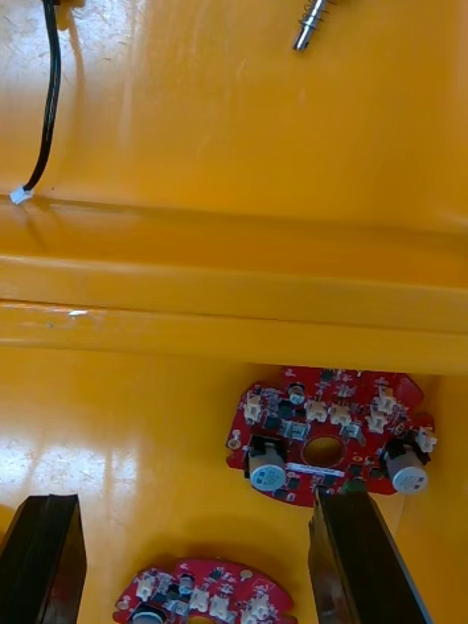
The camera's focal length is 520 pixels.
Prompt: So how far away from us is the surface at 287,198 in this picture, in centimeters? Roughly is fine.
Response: 21 cm.

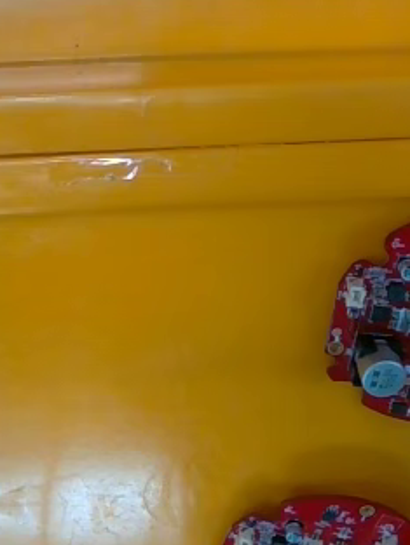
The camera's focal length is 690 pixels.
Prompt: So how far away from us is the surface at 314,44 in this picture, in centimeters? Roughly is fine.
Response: 23 cm.

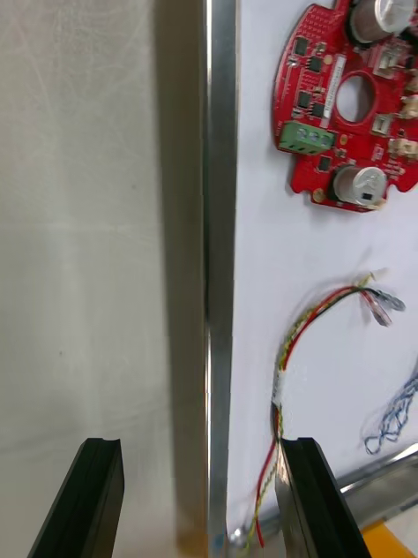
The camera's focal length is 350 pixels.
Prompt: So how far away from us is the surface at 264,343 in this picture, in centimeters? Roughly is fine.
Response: 19 cm.

